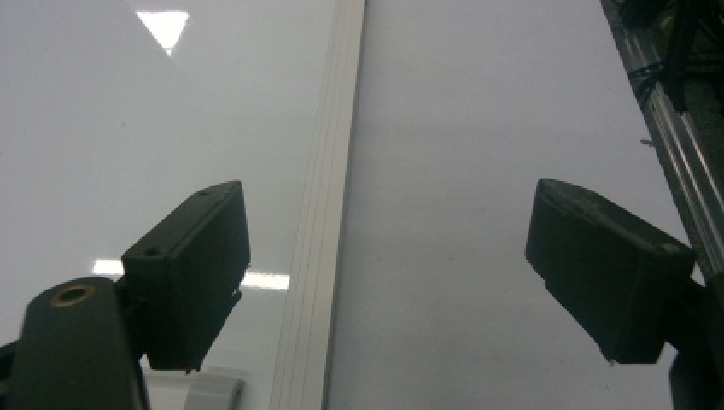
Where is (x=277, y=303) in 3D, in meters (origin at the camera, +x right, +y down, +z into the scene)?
(-0.032, 0.037, 0.141)

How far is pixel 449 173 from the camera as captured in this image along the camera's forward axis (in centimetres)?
16.6

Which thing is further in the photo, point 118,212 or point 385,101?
point 385,101

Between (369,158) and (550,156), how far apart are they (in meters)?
0.082

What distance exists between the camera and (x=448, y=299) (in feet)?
0.457

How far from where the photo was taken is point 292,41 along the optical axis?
0.211m

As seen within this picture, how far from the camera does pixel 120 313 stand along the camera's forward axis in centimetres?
6.2

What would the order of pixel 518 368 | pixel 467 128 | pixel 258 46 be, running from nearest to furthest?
pixel 518 368 → pixel 467 128 → pixel 258 46

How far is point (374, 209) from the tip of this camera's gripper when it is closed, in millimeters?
47

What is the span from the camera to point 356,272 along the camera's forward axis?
14.6 centimetres

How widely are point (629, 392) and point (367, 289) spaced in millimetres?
93

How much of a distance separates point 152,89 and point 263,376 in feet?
0.521

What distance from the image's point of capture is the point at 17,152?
17.9 cm

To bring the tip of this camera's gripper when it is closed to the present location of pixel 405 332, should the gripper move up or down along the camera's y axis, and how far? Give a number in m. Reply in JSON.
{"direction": "down", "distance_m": 0.040}

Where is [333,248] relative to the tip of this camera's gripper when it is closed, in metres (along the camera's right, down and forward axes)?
(-0.019, 0.010, 0.027)

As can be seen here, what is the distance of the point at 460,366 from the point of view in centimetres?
12.8

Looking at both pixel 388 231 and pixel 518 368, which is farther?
pixel 388 231

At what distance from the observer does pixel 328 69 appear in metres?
0.187

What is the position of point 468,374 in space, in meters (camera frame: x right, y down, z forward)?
(0.037, 0.058, 0.127)

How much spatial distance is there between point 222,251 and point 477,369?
3.76 inches

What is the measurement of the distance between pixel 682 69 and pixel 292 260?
1394 millimetres

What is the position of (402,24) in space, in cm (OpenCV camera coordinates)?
(2.4, -10.5, 21.6)

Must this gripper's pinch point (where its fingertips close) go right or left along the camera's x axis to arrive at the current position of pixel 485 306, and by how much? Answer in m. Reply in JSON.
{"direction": "right", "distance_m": 0.037}

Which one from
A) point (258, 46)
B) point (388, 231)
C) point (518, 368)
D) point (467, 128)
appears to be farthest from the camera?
point (258, 46)

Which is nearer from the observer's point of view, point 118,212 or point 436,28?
point 118,212

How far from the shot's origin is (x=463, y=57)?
0.658ft

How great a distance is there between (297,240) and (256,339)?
0.039 metres
